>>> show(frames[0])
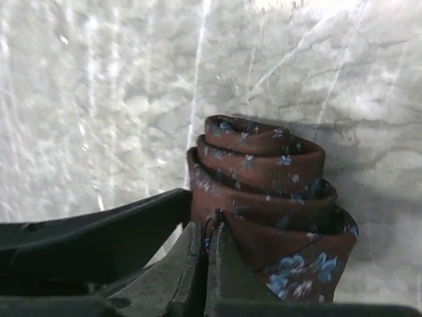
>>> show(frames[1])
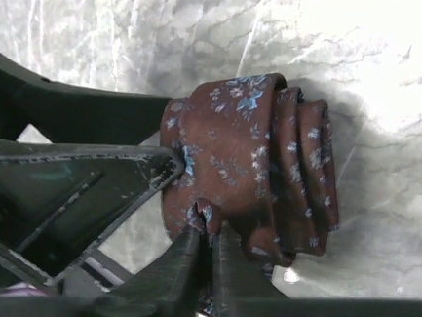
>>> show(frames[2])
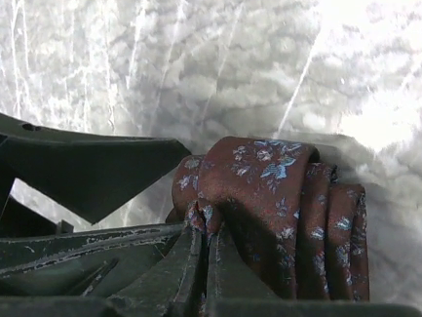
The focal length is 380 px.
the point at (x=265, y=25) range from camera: 15 cm
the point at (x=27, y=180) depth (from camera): 20 cm
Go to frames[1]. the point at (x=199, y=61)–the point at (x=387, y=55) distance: 11 cm
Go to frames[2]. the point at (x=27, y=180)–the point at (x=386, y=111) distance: 18 cm
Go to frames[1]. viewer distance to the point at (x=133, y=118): 24 cm
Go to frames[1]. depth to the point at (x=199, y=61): 23 cm
